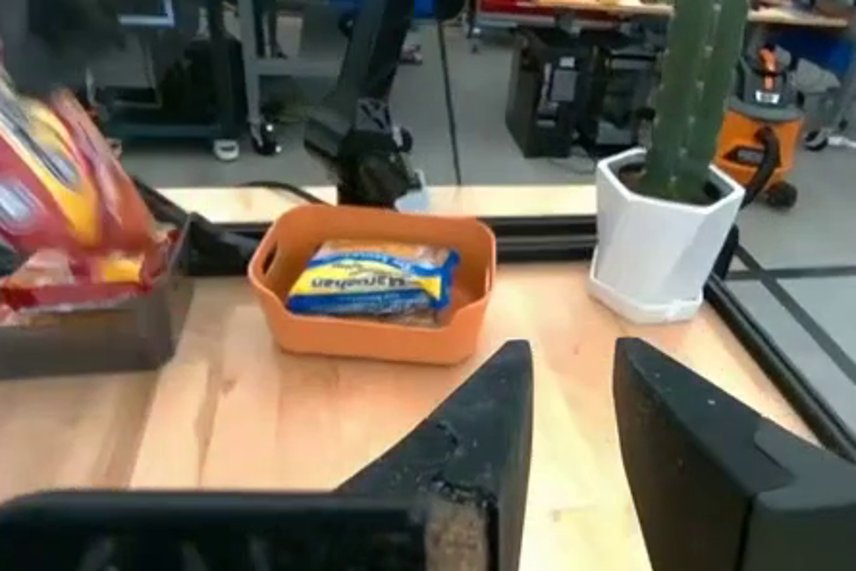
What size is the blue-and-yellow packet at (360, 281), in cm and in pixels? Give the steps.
Physical size ≈ 13.2 cm
Endpoints: (295, 281), (454, 281)
Apparent size = 454 - 295 = 159 px
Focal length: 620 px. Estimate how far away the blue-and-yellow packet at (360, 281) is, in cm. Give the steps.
Depth = focal length · physical size / apparent size = 620 · 13.2 / 159 = 51.5 cm
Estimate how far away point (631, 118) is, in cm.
322.6
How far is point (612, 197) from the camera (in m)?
0.592
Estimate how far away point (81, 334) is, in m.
0.468
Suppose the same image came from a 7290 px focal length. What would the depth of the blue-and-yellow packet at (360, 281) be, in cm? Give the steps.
Depth = focal length · physical size / apparent size = 7290 · 13.2 / 159 = 605.2 cm
